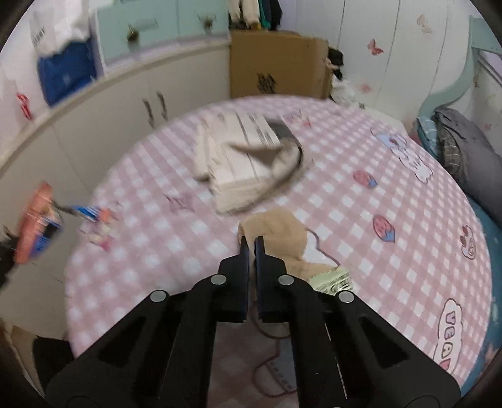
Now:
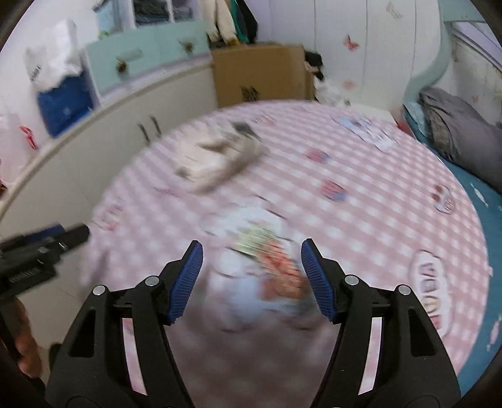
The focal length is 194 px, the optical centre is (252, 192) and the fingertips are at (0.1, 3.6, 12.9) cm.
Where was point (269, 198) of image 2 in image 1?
[319, 233]
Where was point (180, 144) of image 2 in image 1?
[202, 138]
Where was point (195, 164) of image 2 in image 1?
[223, 171]
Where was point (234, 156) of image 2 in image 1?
[279, 169]
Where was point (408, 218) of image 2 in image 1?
[443, 265]
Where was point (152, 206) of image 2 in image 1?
[161, 222]
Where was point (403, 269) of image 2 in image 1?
[435, 319]
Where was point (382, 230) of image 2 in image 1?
[424, 278]
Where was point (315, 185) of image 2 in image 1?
[365, 218]
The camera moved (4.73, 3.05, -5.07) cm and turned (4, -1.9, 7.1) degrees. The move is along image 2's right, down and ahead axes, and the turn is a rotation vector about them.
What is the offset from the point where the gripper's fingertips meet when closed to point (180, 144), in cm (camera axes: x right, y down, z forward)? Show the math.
In image 1: (202, 138)
Lens distortion: too large to triangulate
Depth: about 25.4 cm
Right of the camera: about -10.1 cm
Down from the camera: about -6.9 cm
Offset = (right, down, depth) - fingertips = (-10.1, -6.9, 25.4) - (0.1, 3.6, 12.9) = (-10.2, -10.5, 12.5) cm
Between the fingers? no
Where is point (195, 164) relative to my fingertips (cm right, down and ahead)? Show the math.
In image 1: (223, 171)
Lens distortion: small
With the camera's turn undone = (223, 171) rotated by (-4, 1.9, -7.1) degrees = (228, 188)
Parallax in x = 228 - 195 = 33 px
Pixels from centre = 228 - 252 = -24 px
Depth = (focal length * move right - pixels from centre * move ahead) / parallax = (194 * 4.73 - (-24) * (-5.07)) / 33 = (917.62 - 121.68) / 33 = 795.94 / 33 = 24.1 cm
Right of the camera: about -7.3 cm
Down from the camera: about -3.6 cm
Offset = (right, down, depth) - fingertips = (-7.3, -3.6, 24.1) - (0.1, 3.6, 12.9) = (-7.4, -7.2, 11.2) cm
Between the fingers? no
